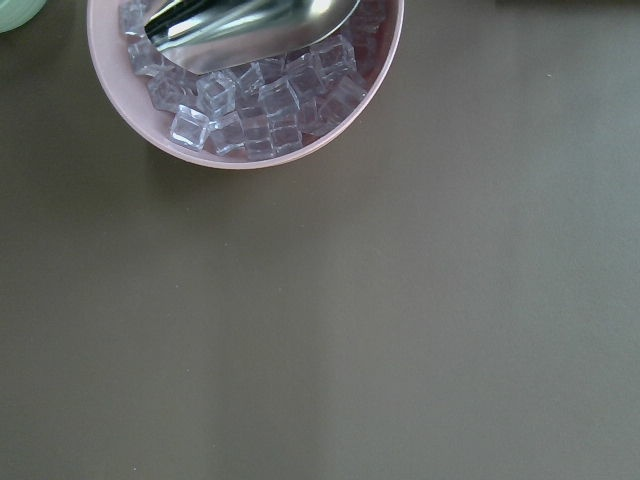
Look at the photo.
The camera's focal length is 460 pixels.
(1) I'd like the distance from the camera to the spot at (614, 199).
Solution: 36.2 cm.
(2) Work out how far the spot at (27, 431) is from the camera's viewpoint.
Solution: 39.7 cm.
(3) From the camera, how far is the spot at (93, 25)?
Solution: 30.8 cm.
